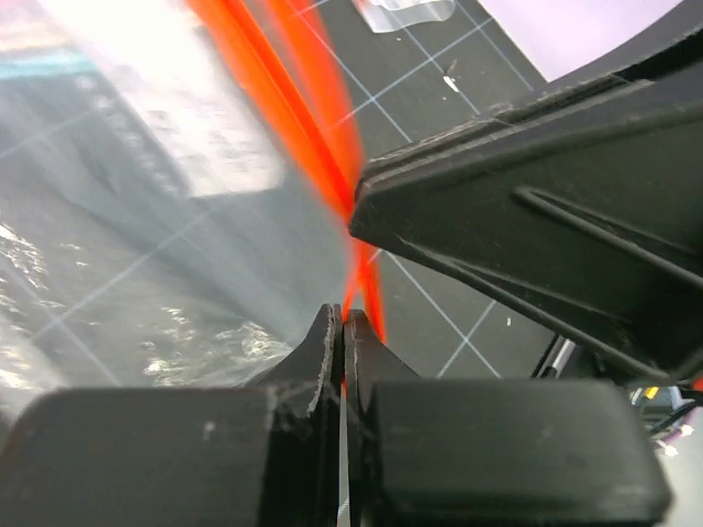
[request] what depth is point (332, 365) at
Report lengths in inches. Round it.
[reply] around 4in
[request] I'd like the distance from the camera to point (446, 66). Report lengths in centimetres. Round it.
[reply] around 47cm
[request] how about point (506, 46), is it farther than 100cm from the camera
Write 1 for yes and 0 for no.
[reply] 0
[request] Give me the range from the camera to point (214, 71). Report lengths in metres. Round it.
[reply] around 0.35m
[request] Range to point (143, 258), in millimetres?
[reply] around 289mm
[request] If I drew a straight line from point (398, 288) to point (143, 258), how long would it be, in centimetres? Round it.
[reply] around 19cm
